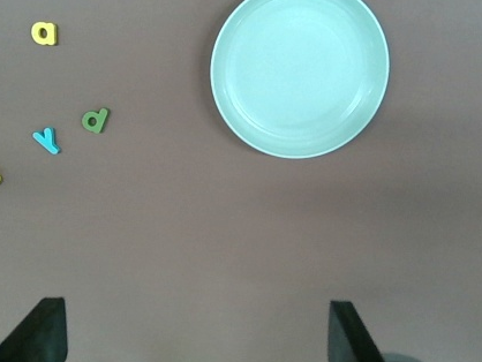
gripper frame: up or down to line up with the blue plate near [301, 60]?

Up.

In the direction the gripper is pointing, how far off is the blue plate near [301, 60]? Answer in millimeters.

363 mm.

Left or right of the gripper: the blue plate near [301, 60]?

Right.

